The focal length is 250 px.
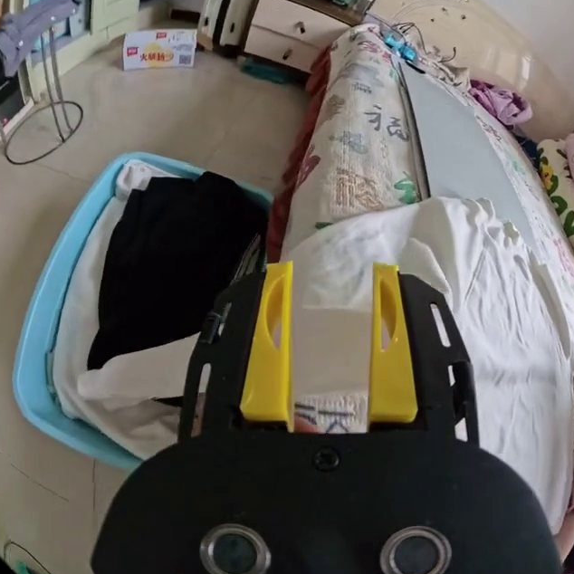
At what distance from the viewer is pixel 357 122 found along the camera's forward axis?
1.378 feet

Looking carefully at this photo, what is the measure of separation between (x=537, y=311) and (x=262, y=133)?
1.118 m

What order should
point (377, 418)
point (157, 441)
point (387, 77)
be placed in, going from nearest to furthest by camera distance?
point (377, 418) < point (157, 441) < point (387, 77)

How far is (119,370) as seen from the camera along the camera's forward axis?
1.025ft

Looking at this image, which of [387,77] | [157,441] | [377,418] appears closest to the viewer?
[377,418]

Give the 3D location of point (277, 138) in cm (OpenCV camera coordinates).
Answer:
(-5.9, -62.1, 96.7)

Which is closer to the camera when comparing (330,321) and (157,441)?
(330,321)

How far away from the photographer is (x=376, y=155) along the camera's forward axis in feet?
1.259

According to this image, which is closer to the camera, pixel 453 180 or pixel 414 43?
pixel 453 180

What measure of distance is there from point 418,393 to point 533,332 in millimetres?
465

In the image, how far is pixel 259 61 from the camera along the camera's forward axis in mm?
1038

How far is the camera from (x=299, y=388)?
21.9cm

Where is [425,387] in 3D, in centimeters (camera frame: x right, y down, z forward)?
(3.9, 3.0, 6.3)

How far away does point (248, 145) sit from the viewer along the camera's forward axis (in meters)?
0.907

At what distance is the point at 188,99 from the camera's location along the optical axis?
911 millimetres

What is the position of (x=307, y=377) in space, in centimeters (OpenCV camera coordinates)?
(1.6, 8.2, 22.2)

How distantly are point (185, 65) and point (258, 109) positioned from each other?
53.1 cm

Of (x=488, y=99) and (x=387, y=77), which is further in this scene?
(x=488, y=99)

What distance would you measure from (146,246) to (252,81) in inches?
48.76

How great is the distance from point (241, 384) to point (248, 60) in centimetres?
159.1

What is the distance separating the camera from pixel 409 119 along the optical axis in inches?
18.98

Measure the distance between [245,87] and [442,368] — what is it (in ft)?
4.754

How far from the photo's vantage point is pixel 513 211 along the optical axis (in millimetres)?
485
